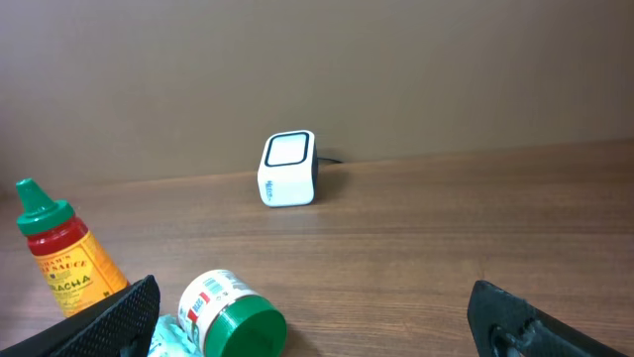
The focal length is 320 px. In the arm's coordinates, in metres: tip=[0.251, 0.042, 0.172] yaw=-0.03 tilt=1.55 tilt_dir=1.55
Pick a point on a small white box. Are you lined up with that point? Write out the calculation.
Small white box: pixel (287, 173)
Where the gripper would land if lowered vertically: below the image
Error right in the image ~ -0.067 m
Error up in the image ~ 0.382 m
Image right, in the arm's axes = (cos(yaw), sin(yaw)) = (cos(-0.03), sin(-0.03)) = (1.000, -0.030)
Image up, in the arm's axes = (-sin(yaw), cos(yaw)) = (0.030, 1.000)
Move = error right * image right + error up * image up = -0.067 * (1.000, -0.030) + 0.382 * (0.030, 1.000) = (-0.056, 0.384) m
New position = tip + move = (0.251, 0.042) + (-0.056, 0.384) = (0.195, 0.426) m
Distance to move = sqrt((-0.056)**2 + 0.384**2) = 0.388 m
Lined up (within 0.02 m)? 0.388 >= 0.02, so no
